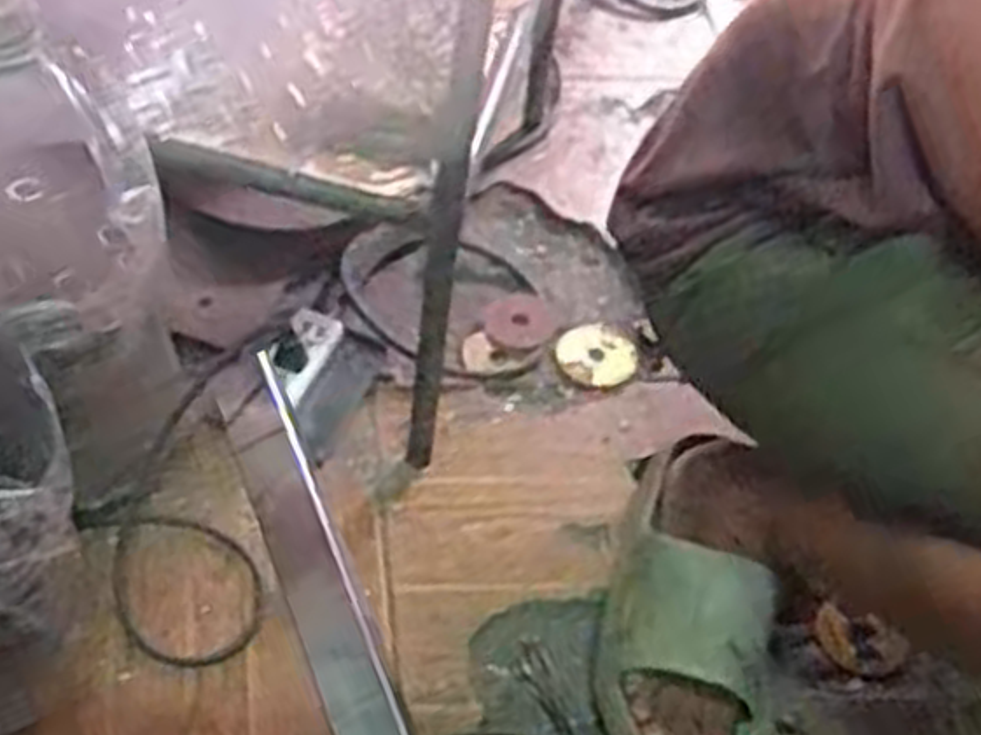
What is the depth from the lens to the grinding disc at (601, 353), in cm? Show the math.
Edges: (552, 356), (640, 356)
Actual size parallel to the image plane ≈ 7.6 cm
Size in pixels = 640 - 552 = 88 px
Focal length ≈ 1270 px
Distance = focal length · actual size / size in pixels = 1270 · 7.6 / 88 = 109.7 cm
